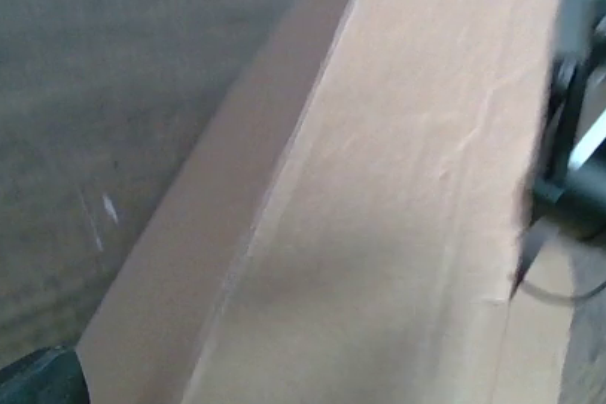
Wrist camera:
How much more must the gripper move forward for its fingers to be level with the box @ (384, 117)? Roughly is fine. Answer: Approximately 0.06m
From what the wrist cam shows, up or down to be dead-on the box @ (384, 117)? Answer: Up
